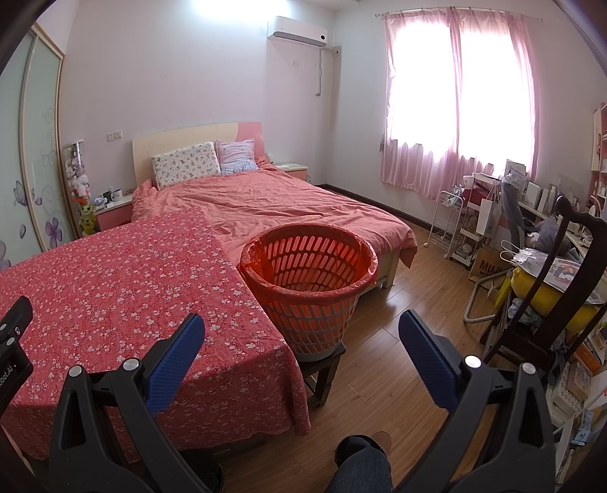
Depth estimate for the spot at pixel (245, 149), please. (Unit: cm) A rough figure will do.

~230 cm

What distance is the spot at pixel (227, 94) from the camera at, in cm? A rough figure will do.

~203 cm

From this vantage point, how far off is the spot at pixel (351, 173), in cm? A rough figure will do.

~296 cm

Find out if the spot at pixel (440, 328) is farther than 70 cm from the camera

yes

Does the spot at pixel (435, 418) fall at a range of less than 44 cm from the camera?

no

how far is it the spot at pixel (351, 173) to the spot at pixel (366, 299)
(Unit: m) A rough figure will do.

~2.08 m

